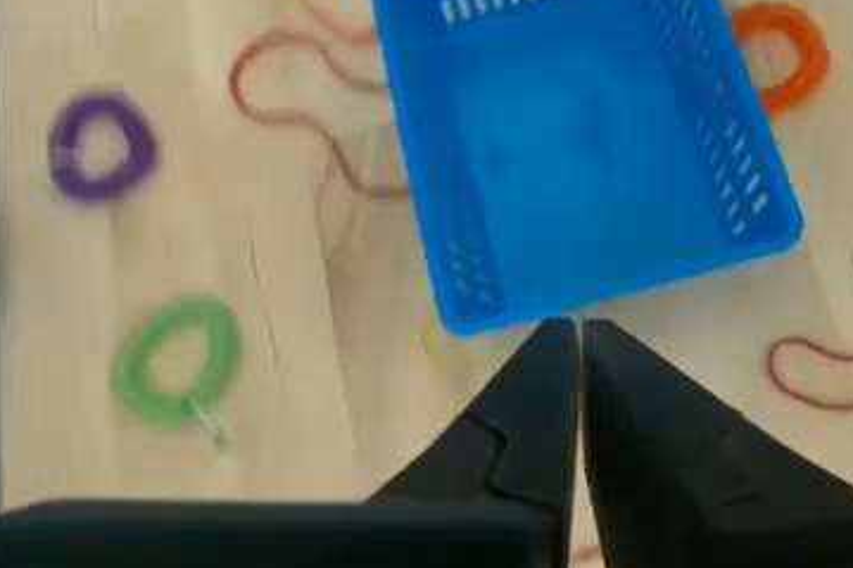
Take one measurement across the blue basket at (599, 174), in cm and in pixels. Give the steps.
Real size ≈ 11.2 cm
Opposite edges: (402, 141), (735, 45)
Size in pixels = √((735 − 402)² + (141 − 45)²) = 347 px
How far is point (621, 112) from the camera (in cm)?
30.9
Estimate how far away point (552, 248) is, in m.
0.298
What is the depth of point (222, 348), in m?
0.308
